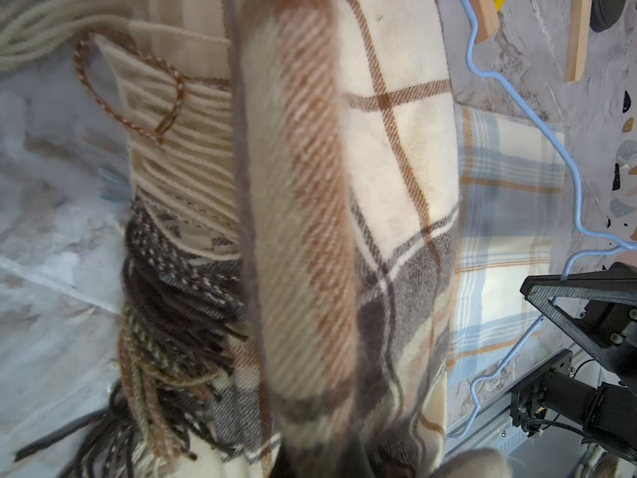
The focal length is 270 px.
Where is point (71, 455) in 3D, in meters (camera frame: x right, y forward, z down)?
(-0.152, 0.162, 0.124)

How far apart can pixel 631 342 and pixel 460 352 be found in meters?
0.18

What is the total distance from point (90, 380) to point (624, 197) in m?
0.91

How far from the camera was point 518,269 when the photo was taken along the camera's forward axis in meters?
0.36

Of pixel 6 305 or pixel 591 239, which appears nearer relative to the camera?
pixel 6 305

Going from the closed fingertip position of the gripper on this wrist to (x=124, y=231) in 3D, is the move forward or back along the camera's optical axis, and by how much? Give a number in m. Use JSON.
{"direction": "forward", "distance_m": 0.070}

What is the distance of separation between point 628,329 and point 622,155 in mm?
608

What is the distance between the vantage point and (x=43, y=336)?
0.497 ft

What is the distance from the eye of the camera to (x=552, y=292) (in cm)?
20.8

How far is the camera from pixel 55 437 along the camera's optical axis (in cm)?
15.8

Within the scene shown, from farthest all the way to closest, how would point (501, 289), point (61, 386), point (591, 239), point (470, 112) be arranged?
point (591, 239)
point (501, 289)
point (470, 112)
point (61, 386)

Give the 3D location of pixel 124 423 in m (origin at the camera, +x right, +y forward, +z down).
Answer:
(-0.126, 0.172, 0.112)

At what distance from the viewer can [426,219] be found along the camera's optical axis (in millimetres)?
147

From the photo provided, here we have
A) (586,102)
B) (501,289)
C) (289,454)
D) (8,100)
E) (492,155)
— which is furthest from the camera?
(586,102)

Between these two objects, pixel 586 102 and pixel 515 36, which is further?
pixel 586 102

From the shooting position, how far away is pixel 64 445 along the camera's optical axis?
0.16 m

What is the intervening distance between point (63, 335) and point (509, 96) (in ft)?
1.51

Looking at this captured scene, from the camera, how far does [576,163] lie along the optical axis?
1.450 feet

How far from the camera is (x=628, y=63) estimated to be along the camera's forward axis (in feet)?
1.61

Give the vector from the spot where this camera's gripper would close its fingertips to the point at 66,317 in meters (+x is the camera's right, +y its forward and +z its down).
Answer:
(-0.147, 0.062, -0.011)

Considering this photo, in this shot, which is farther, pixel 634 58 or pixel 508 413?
pixel 634 58

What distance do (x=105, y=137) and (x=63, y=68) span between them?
3.4 cm

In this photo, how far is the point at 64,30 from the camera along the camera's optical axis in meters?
0.14

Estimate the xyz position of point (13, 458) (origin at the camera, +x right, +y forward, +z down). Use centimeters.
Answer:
(-17.3, 15.0, 11.7)

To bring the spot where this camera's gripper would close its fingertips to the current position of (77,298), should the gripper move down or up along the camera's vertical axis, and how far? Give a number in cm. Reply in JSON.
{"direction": "up", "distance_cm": 2.1}

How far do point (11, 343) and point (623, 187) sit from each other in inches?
36.84

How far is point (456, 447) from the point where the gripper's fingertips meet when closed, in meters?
0.41
